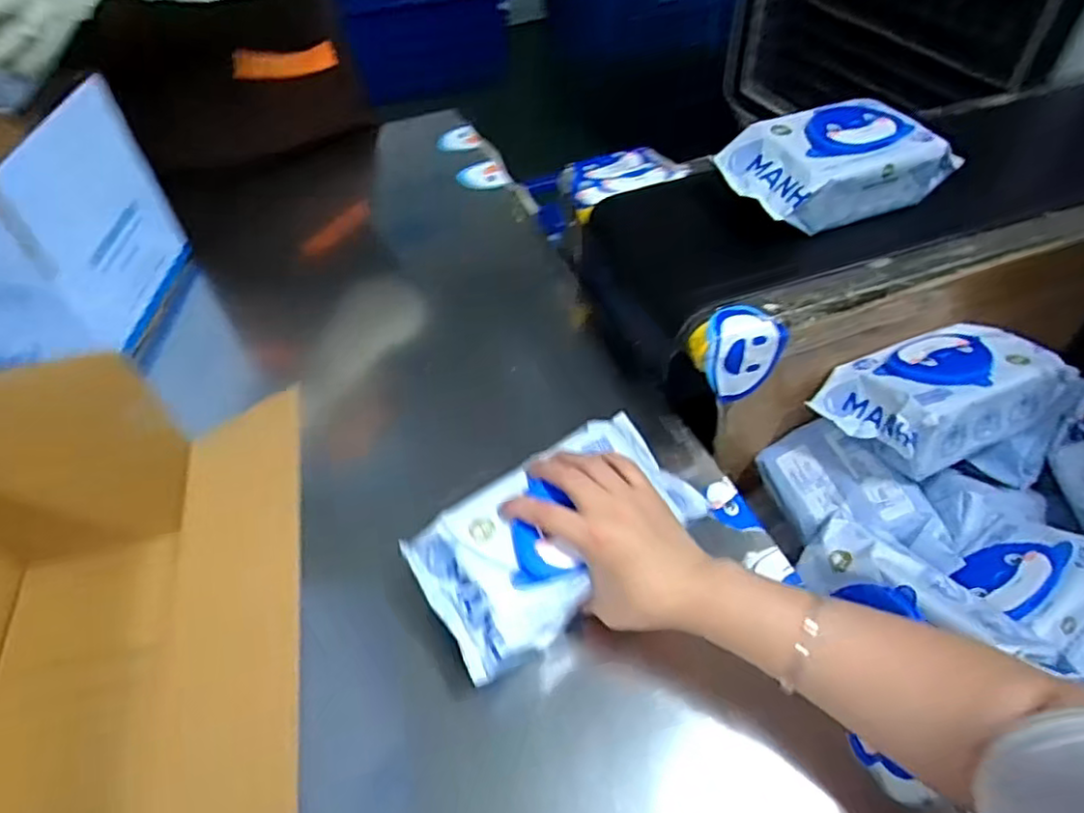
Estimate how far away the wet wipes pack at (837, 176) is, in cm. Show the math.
Endpoints: (735, 193), (936, 133)
Physical size ~ 21.3 cm
Size in the image = sqrt((936 - 735)**2 + (193 - 133)**2) = 210 px
Focal length ~ 670 px
Depth = focal length * physical size / size in the image = 670 * 21.3 / 210 = 68.0 cm
